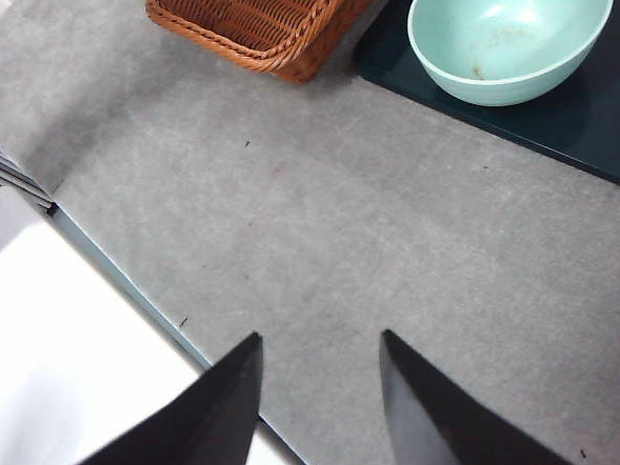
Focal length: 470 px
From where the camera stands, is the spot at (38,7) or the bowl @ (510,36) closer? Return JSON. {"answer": "bowl @ (510,36)"}
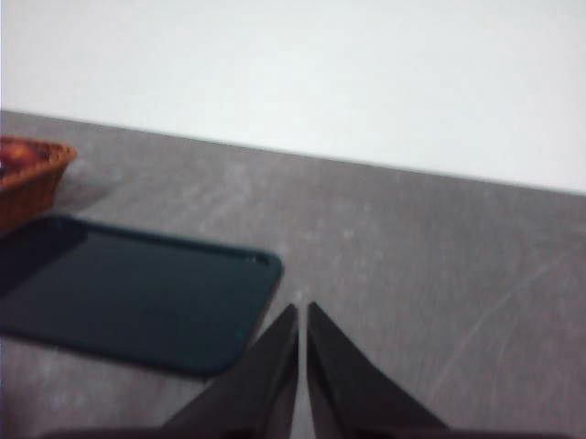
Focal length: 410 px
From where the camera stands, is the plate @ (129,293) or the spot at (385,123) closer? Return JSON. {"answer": "plate @ (129,293)"}
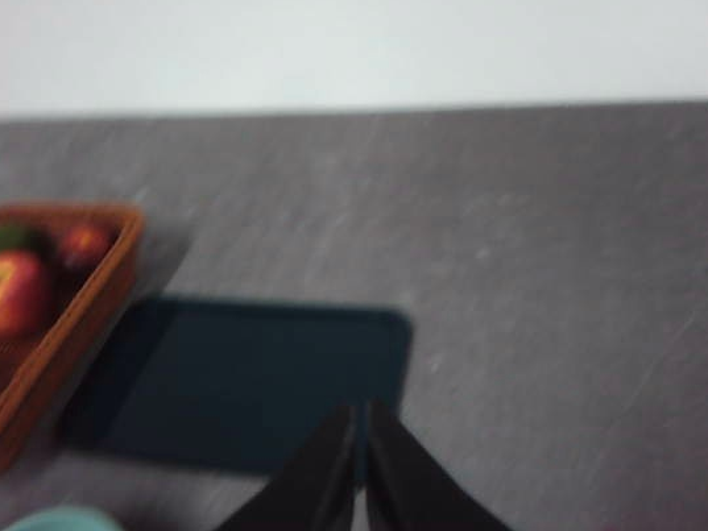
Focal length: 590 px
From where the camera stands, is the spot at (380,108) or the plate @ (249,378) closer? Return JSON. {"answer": "plate @ (249,378)"}
